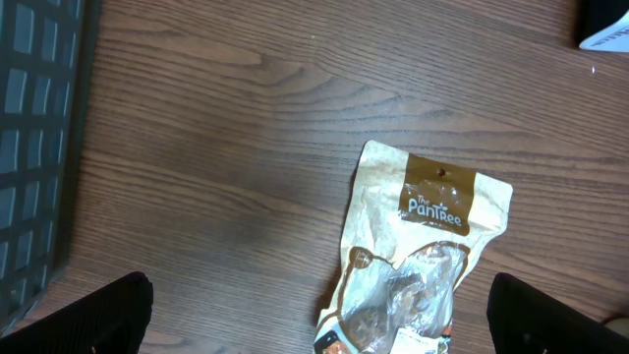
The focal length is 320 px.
Camera-to-beige snack pouch seen at x=428, y=210 range?
The depth is 28.9 cm.
For alignment with the beige snack pouch seen at x=428, y=210, would you move the gripper left or right?
Right!
